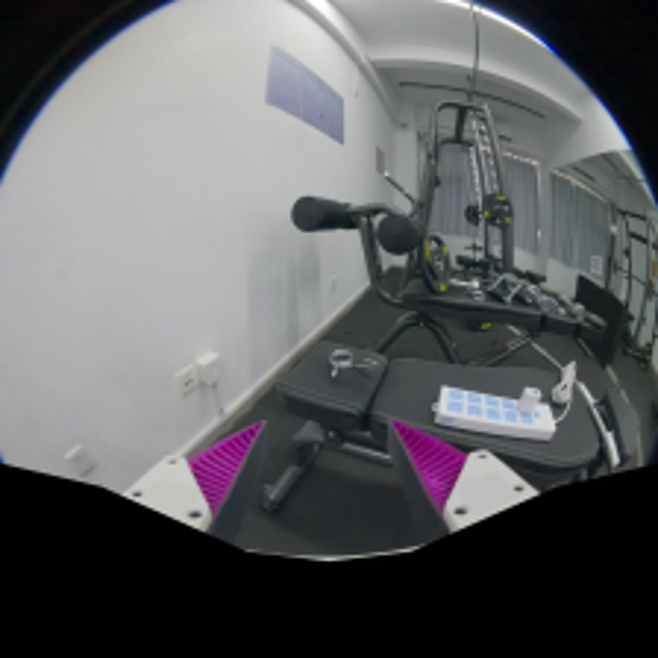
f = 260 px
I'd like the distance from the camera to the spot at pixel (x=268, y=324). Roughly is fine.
Roughly 49 inches.
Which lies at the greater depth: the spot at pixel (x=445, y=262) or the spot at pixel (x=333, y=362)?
The spot at pixel (x=445, y=262) is deeper.
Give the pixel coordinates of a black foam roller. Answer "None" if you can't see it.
(x=353, y=218)
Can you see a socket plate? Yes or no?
Yes
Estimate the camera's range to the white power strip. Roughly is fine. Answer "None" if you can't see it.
About 18 inches from the camera.
